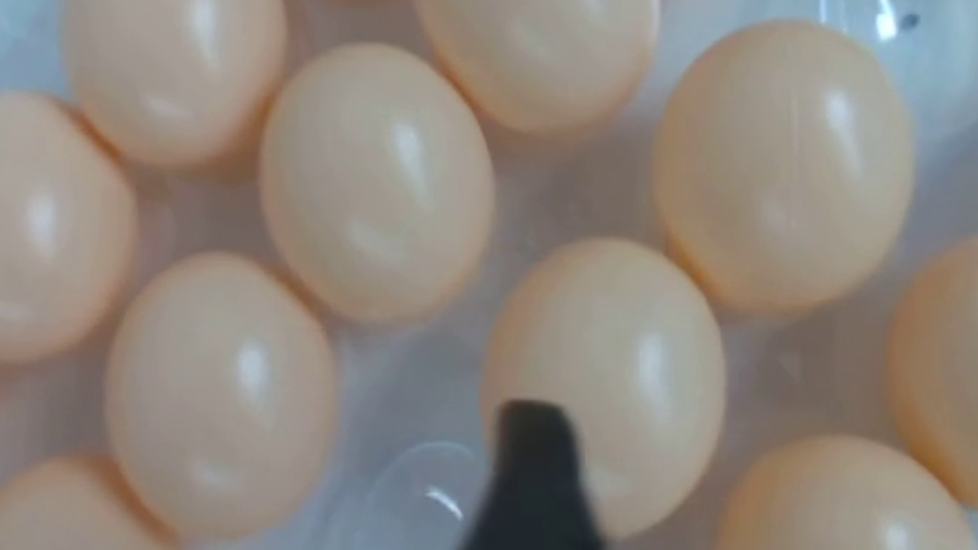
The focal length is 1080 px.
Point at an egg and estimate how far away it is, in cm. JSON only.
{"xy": [604, 370], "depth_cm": 17.5}
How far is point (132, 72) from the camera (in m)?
0.19
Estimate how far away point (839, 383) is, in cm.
21.0
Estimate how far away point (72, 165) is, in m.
0.20
